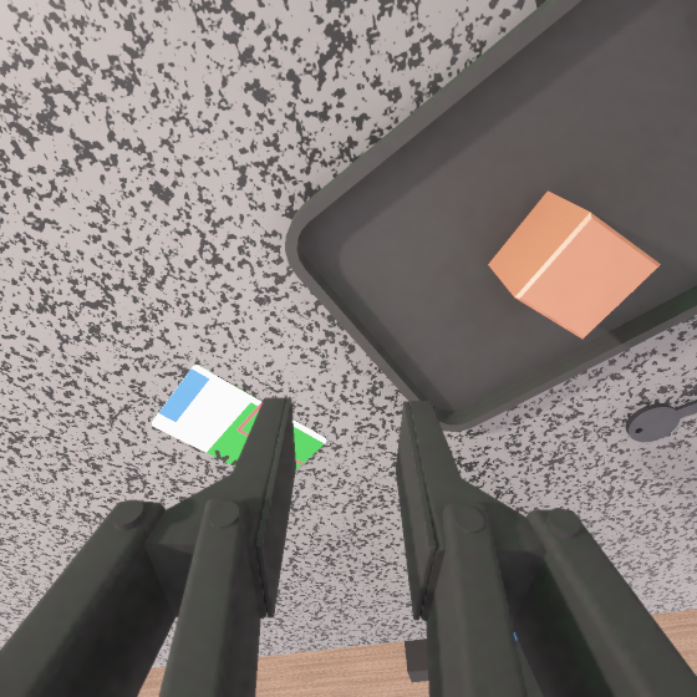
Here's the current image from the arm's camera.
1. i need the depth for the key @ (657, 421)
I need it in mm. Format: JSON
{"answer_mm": 225}
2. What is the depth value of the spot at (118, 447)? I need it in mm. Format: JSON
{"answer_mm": 239}
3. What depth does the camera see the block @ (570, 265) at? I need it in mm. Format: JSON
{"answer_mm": 139}
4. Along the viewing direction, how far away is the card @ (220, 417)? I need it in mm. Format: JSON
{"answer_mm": 225}
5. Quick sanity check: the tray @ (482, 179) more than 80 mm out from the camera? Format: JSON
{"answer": true}
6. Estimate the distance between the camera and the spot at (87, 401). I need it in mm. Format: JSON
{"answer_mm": 220}
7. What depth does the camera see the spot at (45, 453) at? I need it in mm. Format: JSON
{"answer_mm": 242}
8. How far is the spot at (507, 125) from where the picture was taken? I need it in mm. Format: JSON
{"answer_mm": 147}
